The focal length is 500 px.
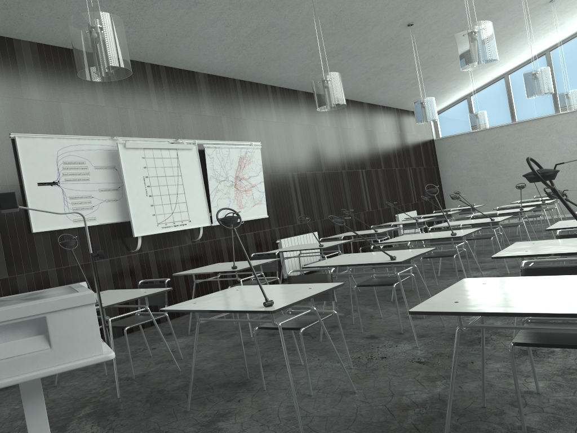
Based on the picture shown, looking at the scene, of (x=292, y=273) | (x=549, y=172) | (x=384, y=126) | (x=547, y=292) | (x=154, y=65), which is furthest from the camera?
(x=384, y=126)

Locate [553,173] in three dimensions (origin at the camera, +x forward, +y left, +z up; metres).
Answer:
(1.71, -0.91, 0.15)

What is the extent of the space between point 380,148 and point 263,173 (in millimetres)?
4313

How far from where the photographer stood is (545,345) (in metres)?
2.18

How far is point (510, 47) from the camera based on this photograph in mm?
11255

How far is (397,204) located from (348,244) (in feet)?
8.29

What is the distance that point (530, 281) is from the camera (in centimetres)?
229

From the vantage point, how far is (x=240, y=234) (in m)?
7.30

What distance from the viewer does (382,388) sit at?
300 cm

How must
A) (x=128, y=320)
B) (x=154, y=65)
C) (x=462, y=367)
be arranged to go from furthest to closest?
1. (x=154, y=65)
2. (x=128, y=320)
3. (x=462, y=367)

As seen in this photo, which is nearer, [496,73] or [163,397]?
[163,397]

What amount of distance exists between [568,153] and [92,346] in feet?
42.0

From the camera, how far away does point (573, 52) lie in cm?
1211

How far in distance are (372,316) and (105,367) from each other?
8.07 feet

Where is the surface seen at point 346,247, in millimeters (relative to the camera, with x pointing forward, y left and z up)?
(9582, -1108, -589)

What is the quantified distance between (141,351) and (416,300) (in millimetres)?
2830

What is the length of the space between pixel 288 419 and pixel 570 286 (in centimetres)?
159

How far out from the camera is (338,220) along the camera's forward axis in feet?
12.9

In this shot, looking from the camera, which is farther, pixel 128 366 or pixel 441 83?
pixel 441 83

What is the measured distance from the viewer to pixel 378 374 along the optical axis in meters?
3.24

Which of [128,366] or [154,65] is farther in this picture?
[154,65]

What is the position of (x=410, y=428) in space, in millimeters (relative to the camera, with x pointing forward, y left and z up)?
(2452, -599, -1041)

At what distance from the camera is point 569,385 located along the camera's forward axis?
8.75 ft
